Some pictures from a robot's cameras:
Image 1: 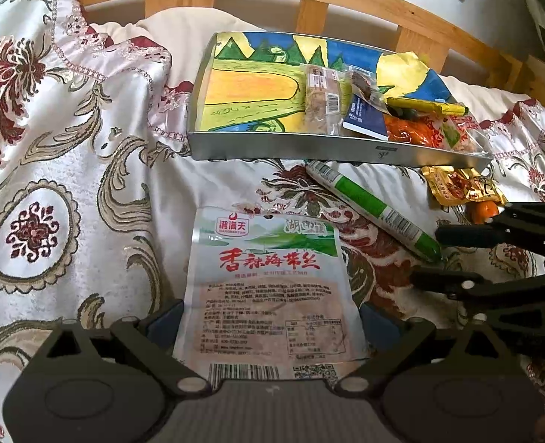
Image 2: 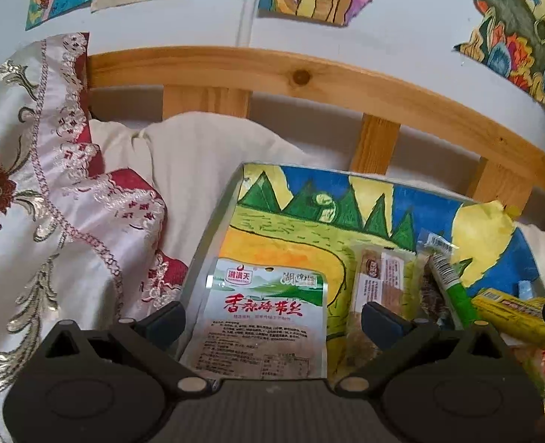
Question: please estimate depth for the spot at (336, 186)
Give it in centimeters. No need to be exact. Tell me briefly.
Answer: Somewhere near 29 cm.

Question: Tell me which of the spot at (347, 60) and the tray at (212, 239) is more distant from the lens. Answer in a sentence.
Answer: The spot at (347, 60) is farther.

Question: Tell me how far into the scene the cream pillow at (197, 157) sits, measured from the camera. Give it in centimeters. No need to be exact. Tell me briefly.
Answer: Roughly 27 cm from the viewpoint.

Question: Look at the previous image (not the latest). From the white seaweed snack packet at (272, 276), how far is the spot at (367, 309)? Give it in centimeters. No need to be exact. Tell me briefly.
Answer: 6 cm or so.

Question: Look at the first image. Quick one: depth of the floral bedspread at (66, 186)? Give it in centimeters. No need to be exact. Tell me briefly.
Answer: About 15 cm.

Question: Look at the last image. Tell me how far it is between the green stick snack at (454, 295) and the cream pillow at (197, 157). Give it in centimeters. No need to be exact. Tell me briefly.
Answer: Roughly 27 cm.

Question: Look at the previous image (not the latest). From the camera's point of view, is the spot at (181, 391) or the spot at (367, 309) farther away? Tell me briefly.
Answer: Probably the spot at (367, 309).

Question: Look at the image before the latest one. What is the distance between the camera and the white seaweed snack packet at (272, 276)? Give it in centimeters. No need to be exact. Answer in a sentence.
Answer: It's about 15 cm away.

